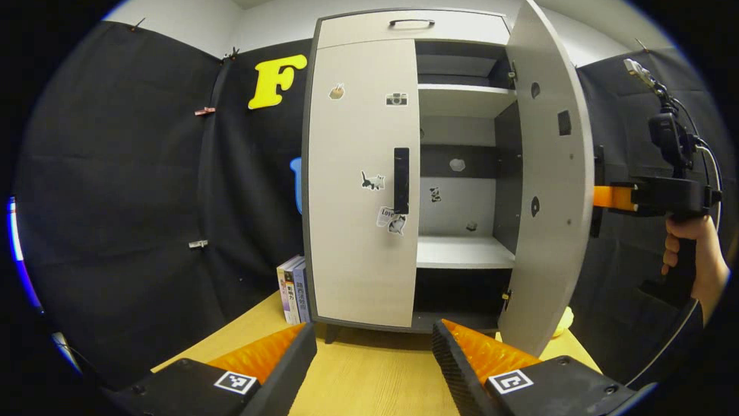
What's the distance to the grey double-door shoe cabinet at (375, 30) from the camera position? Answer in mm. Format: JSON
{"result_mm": 467}
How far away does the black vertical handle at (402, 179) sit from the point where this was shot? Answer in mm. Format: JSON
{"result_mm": 466}
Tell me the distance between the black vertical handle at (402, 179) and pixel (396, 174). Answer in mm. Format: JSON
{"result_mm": 16}
